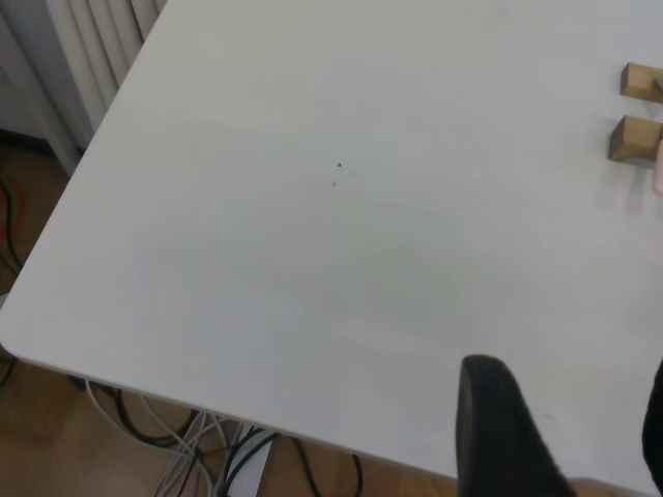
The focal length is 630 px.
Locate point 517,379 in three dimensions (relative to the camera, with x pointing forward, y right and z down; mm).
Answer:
(466, 131, 91)

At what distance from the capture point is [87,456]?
4.347 ft

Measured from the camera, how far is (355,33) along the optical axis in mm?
626

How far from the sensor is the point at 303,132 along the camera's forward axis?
0.57 metres

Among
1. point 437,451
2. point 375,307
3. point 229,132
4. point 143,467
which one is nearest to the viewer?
point 437,451

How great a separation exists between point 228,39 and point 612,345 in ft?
1.45

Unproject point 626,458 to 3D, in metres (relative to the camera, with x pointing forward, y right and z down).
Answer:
(0.445, 0.200, 0.141)

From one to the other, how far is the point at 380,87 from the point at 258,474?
0.93 m

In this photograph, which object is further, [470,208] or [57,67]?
[57,67]

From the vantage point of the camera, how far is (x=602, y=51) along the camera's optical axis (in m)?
0.62

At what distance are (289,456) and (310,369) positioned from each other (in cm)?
90.5

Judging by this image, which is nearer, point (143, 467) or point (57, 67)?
point (57, 67)

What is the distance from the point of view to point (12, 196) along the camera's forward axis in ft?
5.28

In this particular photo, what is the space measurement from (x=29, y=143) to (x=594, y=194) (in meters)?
1.45

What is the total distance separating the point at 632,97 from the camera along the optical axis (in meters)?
0.59

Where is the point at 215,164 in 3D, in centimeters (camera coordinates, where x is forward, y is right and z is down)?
(55.3, -10.7, -8.0)

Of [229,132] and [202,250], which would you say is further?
[229,132]

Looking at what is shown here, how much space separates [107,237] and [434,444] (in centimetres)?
30.4

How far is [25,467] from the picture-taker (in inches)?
51.65

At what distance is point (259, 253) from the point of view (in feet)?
1.69

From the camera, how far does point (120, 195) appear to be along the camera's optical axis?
53.7cm

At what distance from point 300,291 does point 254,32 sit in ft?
0.93

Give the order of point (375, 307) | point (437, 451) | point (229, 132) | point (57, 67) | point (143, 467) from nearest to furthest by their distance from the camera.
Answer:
point (437, 451), point (375, 307), point (229, 132), point (57, 67), point (143, 467)
